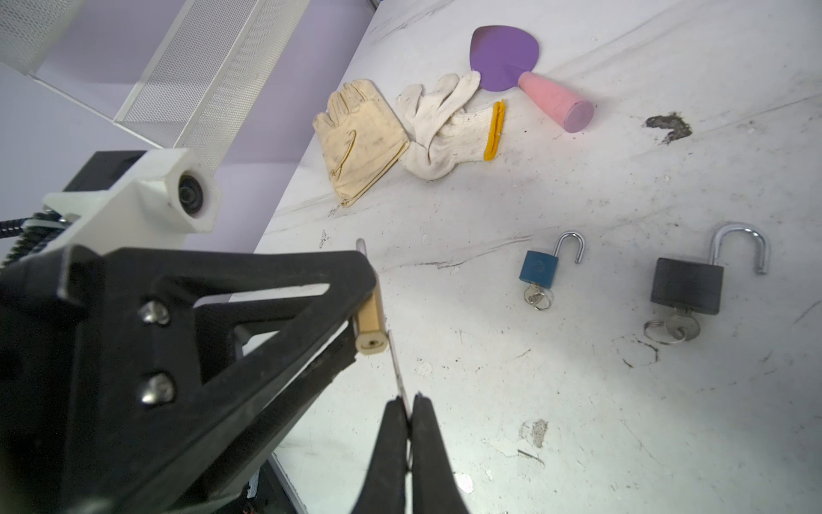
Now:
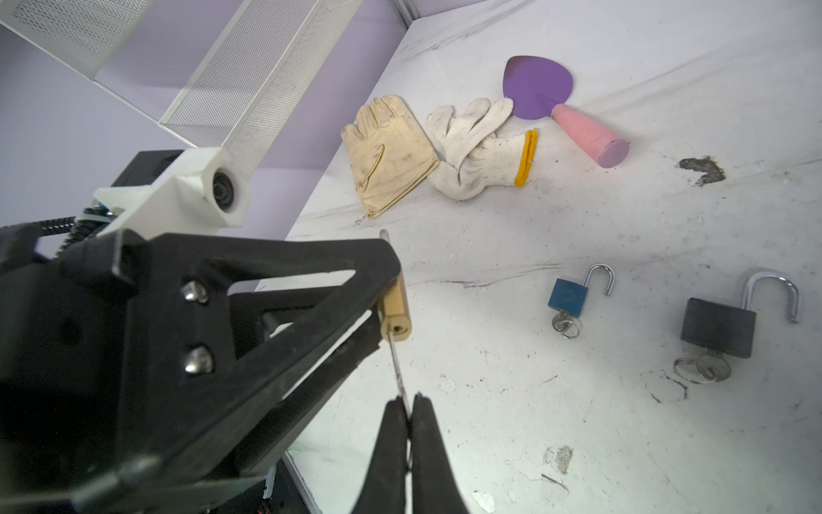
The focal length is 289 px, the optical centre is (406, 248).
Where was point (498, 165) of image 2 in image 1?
[468, 141]
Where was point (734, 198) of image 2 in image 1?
[701, 152]
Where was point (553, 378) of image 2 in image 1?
[527, 352]
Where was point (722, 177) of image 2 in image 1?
[688, 133]
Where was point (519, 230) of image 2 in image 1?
[490, 205]
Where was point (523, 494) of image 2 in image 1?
[500, 471]
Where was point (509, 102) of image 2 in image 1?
[476, 75]
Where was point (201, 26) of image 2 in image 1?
[150, 16]
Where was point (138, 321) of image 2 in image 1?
moved
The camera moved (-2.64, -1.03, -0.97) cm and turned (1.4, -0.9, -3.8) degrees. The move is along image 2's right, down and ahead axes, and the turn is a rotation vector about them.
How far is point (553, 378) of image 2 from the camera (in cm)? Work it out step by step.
Same point in image 1: (527, 352)
Lens distortion: small, but non-square pixels can throw off triangulation
Depth ≈ 23.6 cm
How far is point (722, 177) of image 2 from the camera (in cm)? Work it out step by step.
Same point in image 1: (688, 133)
Lens distortion: small
Corrected for the turn = (688, 133) rotated by (-1.4, 0.9, 3.8) degrees = (701, 158)
Parallax in x = 701 - 722 = -21 px
Pixels from centre = 701 - 406 = 295 px
Depth = (focal length · move right - pixels from centre · move ahead) / parallax = (289 · (-2.64) - 295 · (-0.97)) / (-21) = (-762.96 - (-286.15)) / (-21) = -476.81 / (-21) = 22.7 cm
